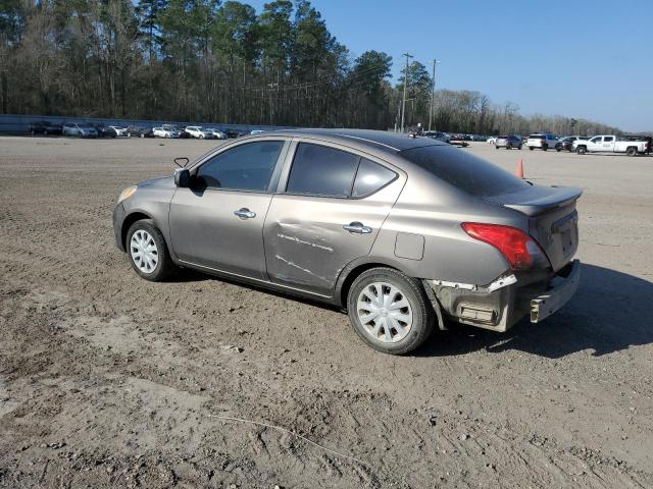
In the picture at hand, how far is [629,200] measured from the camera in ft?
46.7

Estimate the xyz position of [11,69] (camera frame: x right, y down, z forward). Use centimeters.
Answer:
(-4260, -2368, 7406)

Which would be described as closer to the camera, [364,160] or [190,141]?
[364,160]

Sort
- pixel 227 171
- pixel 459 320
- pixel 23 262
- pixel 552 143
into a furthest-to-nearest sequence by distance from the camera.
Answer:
pixel 552 143
pixel 23 262
pixel 227 171
pixel 459 320

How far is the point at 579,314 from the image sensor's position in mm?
5156

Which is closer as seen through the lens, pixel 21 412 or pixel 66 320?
pixel 21 412

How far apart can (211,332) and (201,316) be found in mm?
391

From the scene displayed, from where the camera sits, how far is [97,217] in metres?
9.38

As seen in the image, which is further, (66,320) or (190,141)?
(190,141)

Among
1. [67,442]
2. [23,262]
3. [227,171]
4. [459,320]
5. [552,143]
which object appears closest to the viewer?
[67,442]

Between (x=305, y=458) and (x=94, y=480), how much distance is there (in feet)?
3.44

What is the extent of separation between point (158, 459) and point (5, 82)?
85.4 metres

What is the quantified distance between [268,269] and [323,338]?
778 mm

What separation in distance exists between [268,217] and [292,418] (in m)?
1.89

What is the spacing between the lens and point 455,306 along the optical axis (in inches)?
154

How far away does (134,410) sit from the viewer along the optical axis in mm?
3309

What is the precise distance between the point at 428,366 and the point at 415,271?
28.6 inches

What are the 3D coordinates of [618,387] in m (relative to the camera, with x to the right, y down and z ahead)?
(2.04, 1.00, 3.82)

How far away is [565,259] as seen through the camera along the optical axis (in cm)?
432

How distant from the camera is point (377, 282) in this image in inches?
164

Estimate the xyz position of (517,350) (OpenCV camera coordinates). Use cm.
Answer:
(153, 85, 437)

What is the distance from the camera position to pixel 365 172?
434 centimetres

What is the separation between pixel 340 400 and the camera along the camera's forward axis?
3.53 metres
